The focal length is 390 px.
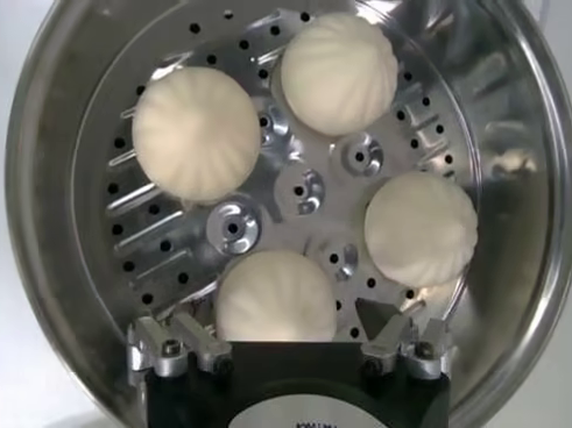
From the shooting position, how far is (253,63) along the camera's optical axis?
256 mm

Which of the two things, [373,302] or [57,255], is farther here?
[373,302]

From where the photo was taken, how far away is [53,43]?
0.524 feet

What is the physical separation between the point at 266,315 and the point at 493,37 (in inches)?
8.62

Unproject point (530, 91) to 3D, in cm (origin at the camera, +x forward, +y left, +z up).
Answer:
(23.9, -14.7, 7.4)

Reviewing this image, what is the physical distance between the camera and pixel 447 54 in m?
0.275

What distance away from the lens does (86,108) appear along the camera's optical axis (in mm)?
217

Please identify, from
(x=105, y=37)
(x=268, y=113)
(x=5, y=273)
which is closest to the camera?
(x=105, y=37)

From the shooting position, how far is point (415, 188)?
0.246 meters

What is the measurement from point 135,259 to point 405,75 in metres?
0.231

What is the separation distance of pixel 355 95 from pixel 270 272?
4.59 inches

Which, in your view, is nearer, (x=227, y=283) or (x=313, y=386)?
(x=313, y=386)

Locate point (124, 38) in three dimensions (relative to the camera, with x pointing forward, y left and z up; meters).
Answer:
(0.222, 0.095, 0.103)

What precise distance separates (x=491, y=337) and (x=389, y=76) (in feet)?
0.562

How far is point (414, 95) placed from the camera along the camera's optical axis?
0.290 metres

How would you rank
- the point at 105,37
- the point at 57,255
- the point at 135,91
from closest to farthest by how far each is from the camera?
1. the point at 57,255
2. the point at 105,37
3. the point at 135,91

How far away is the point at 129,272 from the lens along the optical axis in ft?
0.740

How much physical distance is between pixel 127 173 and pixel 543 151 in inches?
9.92

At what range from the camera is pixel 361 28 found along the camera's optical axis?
0.231 meters

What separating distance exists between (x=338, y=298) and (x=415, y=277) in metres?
0.052

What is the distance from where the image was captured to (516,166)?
0.259 meters

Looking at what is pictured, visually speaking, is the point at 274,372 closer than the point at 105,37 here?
Yes

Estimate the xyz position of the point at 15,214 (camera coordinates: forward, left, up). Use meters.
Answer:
(0.151, 0.111, 0.000)
